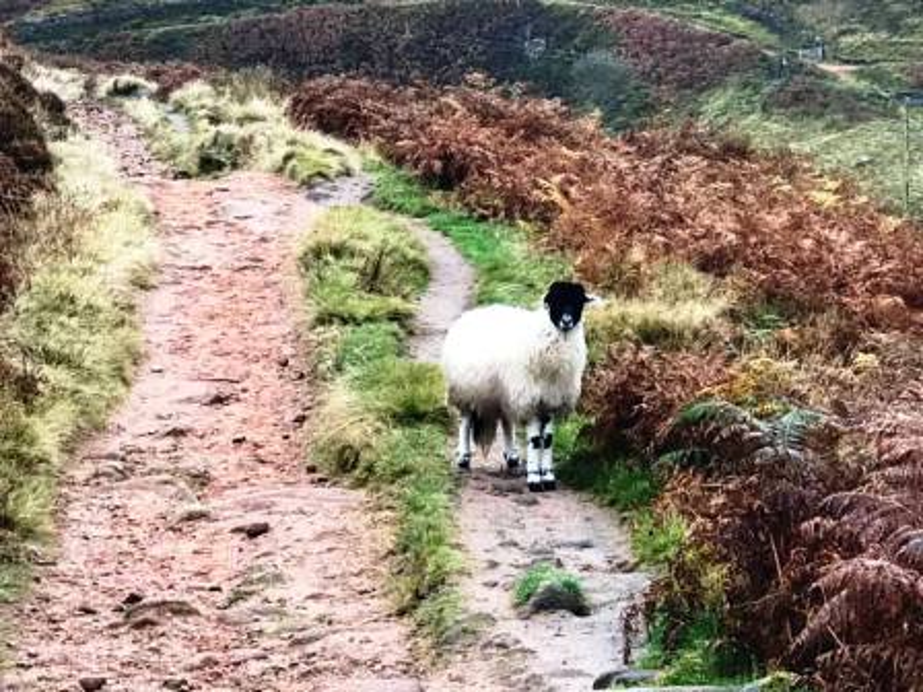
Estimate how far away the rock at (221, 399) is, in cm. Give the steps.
Opposite edges: (203, 400), (236, 398)
Physical size ≈ 33.0 cm
Size in pixels = sqrt((236 - 203)^2 + (400 - 398)^2) = 33 px
Focal length ≈ 1410 px
Depth = focal length * physical size / size in pixels = 1410 * 33.0 / 33 = 1410.0 cm
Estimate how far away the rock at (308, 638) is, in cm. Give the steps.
Opposite edges: (289, 642), (326, 634)
Physical size ≈ 23.4 cm
Size in pixels = sqrt((326 - 289)^2 + (642 - 634)^2) = 38 px
Depth = focal length * physical size / size in pixels = 1410 * 23.4 / 38 = 868.3 cm
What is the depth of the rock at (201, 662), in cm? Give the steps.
Opposite edges: (183, 668), (218, 659)
Physical size ≈ 21.9 cm
Size in pixels = sqrt((218 - 183)^2 + (668 - 659)^2) = 36 px
Depth = focal length * physical size / size in pixels = 1410 * 21.9 / 36 = 857.7 cm
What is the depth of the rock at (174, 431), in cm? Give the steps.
Opposite edges: (161, 432), (192, 431)
Physical size ≈ 29.3 cm
Size in pixels = sqrt((192 - 161)^2 + (432 - 431)^2) = 31 px
Depth = focal length * physical size / size in pixels = 1410 * 29.3 / 31 = 1332.7 cm
